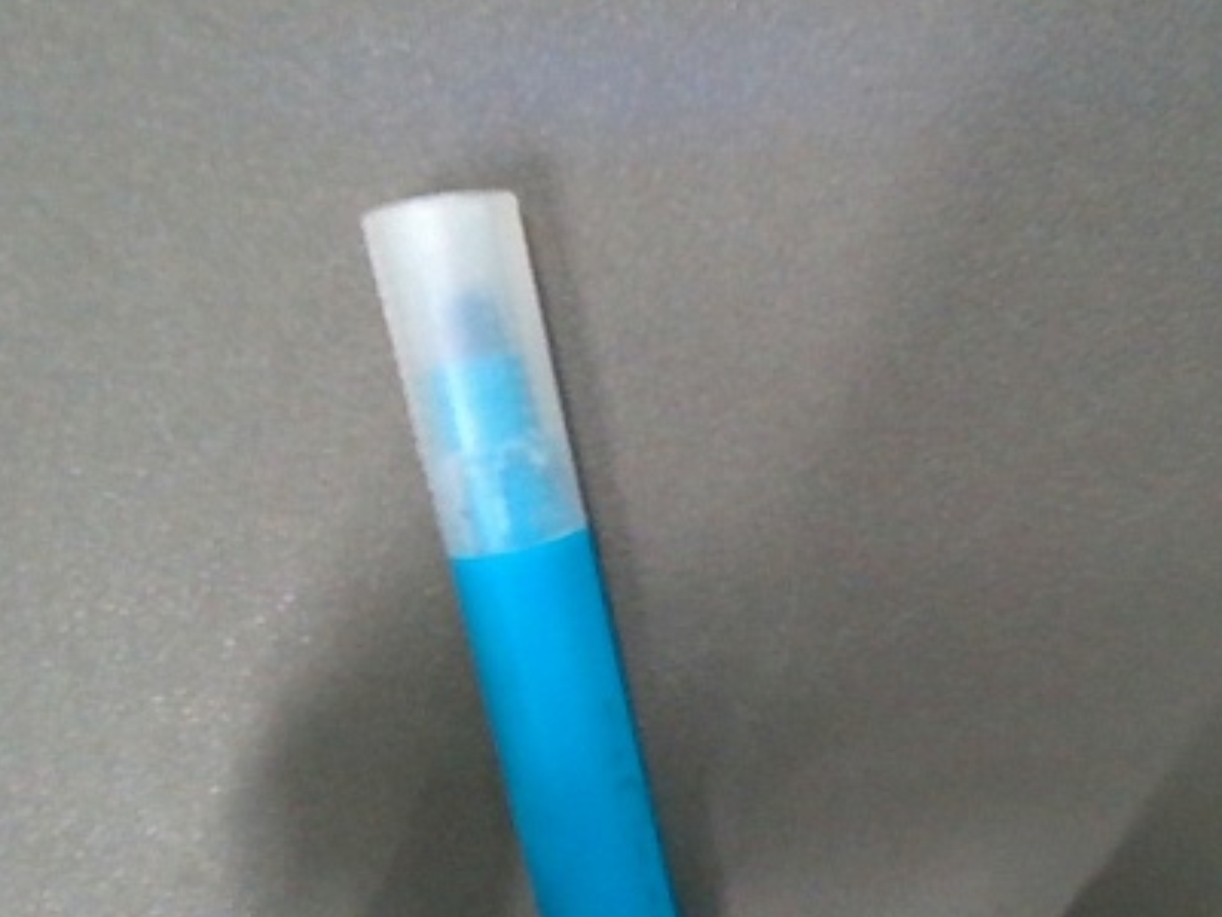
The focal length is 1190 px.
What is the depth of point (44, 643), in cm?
12.9
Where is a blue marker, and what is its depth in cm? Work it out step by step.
Pixel: (450, 255)
Opposite edges: (501, 763), (632, 733)
Apparent size = √((632 - 501)² + (763 - 733)²) = 134 px
True size ≈ 1.4 cm
Depth = focal length · true size / apparent size = 1190 · 1.4 / 134 = 12.4 cm
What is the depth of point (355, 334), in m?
0.12
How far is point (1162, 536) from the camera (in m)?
0.14
